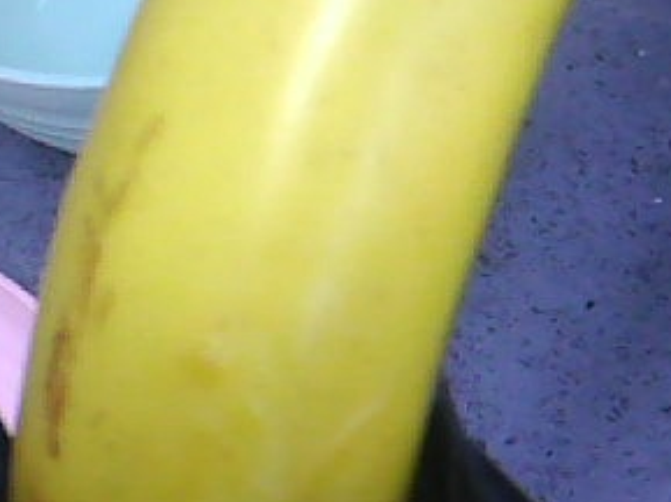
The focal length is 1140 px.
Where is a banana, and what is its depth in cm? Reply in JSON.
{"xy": [282, 196], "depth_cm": 8.9}
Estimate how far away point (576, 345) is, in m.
0.311
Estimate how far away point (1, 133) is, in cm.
38.7
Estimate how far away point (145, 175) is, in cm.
9.3
